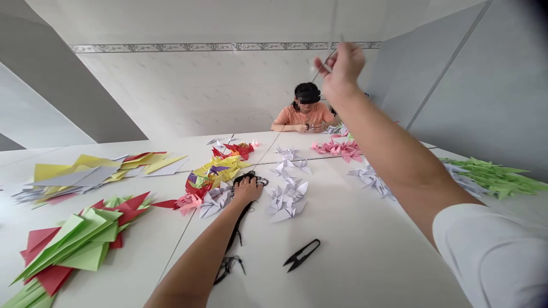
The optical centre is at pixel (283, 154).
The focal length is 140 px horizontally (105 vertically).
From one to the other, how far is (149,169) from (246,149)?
1.673ft

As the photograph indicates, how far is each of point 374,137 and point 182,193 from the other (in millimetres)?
659

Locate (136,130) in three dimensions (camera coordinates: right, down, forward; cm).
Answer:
(-171.0, -37.1, 158.2)

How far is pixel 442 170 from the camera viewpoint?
19.2 centimetres

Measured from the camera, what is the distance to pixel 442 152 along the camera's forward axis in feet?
2.312

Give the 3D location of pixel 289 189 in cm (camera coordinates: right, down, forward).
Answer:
(2.4, 17.2, 50.2)

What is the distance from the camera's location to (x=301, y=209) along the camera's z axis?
0.414 meters

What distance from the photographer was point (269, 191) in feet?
1.469

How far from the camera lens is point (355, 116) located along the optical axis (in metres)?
0.228

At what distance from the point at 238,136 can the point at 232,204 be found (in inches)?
33.87

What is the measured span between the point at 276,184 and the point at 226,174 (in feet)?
0.758

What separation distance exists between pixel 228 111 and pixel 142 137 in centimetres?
114.7

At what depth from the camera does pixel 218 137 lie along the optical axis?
1093 mm

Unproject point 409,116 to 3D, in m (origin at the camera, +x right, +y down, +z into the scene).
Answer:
(1.375, -0.544, 1.465)

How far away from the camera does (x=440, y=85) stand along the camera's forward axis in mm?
1112

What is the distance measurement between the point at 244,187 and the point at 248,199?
7.0 centimetres

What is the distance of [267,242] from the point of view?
33.3 cm

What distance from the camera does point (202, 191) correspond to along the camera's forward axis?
46.1 cm
